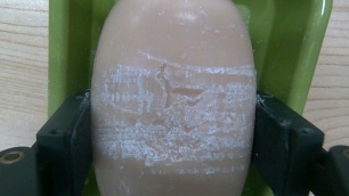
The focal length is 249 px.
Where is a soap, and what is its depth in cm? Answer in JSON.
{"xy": [172, 106], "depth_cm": 7.0}
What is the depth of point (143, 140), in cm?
7.3
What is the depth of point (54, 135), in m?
0.063
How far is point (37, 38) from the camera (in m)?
0.116
